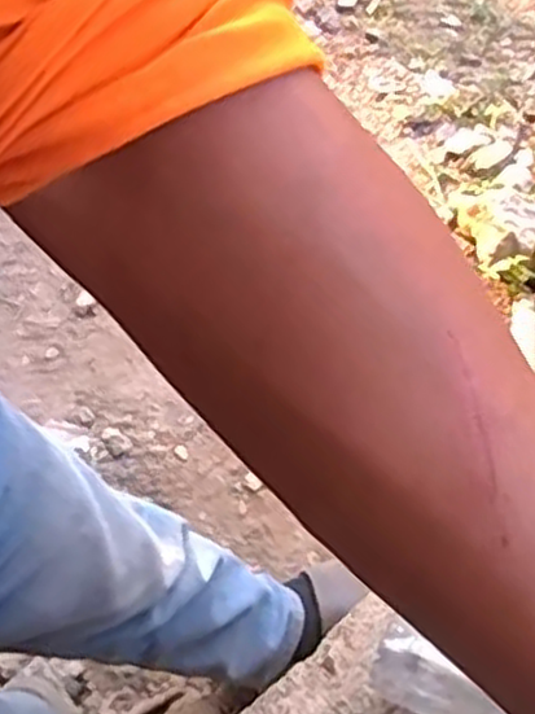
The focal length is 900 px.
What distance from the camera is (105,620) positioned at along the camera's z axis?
2.572ft

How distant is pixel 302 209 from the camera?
7.32 inches

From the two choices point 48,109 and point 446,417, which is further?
point 446,417

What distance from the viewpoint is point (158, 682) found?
1290mm

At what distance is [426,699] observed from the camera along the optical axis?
75.2cm

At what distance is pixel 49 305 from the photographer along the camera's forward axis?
1682 millimetres

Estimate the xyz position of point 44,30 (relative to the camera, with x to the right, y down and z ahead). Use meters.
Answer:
(-0.043, -0.063, 0.173)

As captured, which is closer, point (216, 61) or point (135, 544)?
point (216, 61)

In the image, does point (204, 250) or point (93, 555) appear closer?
point (204, 250)

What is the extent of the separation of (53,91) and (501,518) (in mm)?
133

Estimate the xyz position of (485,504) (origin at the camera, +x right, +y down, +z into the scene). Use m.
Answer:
(0.049, 0.033, 0.205)

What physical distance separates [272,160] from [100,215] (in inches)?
1.62

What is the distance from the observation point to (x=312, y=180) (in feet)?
0.612

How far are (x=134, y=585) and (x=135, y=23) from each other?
26.76 inches

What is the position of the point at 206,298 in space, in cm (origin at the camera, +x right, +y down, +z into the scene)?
(-1.3, -1.3, 19.7)

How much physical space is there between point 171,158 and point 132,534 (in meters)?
0.653

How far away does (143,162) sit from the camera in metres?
0.191

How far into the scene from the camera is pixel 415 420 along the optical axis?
201 millimetres

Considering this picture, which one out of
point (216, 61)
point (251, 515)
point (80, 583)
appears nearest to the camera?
point (216, 61)

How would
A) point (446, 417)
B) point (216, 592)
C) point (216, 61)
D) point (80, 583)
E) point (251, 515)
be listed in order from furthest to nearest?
1. point (251, 515)
2. point (216, 592)
3. point (80, 583)
4. point (446, 417)
5. point (216, 61)

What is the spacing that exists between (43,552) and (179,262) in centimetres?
53.7

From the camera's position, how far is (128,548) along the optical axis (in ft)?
2.601

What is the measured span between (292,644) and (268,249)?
3.430 ft
